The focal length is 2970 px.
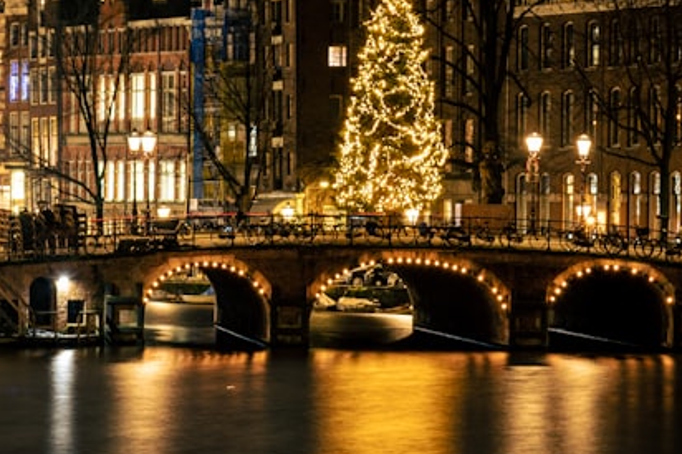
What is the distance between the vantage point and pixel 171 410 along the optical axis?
262ft

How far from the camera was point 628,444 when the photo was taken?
70322mm

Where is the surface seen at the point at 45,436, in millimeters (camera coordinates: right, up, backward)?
(-7153, -5068, -72171)

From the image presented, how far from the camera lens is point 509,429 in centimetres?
7440

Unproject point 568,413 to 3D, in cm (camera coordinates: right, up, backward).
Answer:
(607, -497, -7939)

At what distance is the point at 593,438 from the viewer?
72139mm

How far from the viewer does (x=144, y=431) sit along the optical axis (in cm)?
7359

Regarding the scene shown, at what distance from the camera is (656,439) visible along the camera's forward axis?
71441mm

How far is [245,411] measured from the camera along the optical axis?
79261mm

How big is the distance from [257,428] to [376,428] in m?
2.99

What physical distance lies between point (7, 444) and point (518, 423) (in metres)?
13.9

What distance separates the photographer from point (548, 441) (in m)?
71.5

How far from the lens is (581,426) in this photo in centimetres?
7533

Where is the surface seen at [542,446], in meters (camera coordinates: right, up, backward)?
(4.75, -5.18, -70.27)
